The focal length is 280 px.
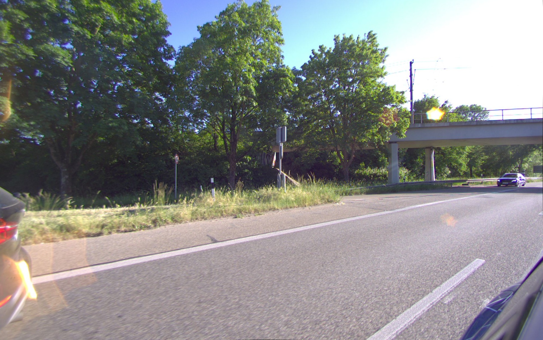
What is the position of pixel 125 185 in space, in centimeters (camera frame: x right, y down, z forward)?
(-1208, 150, 2380)

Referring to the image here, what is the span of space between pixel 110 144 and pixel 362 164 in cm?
3192

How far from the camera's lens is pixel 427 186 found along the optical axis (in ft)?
85.1

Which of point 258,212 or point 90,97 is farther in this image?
point 90,97

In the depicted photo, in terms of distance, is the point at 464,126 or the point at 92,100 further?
the point at 464,126

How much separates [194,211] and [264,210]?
241 centimetres

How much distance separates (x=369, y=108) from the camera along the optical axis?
2278 cm

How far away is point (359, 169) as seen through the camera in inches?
1523

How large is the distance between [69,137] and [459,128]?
3480 cm

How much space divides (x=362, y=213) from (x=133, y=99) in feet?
49.5

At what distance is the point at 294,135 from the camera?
85.3 feet

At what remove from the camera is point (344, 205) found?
11470 millimetres

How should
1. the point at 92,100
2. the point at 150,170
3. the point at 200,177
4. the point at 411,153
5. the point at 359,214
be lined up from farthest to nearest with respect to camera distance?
the point at 411,153 > the point at 150,170 > the point at 200,177 > the point at 92,100 > the point at 359,214

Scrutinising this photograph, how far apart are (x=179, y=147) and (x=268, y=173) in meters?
9.56

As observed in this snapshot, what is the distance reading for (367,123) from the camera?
21734 mm

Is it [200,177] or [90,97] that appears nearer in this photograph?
[90,97]

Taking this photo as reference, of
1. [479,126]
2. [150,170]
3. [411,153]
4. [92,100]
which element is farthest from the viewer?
[411,153]

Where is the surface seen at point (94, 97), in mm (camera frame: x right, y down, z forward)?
(-10395, -3992, 16875)

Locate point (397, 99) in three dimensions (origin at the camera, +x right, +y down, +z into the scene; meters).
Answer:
(10.76, -5.35, 23.29)

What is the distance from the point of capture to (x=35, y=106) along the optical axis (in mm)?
16462

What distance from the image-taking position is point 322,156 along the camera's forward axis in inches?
1649

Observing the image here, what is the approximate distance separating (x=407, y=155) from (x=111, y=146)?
46255 millimetres

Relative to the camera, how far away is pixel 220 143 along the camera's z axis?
95.9ft
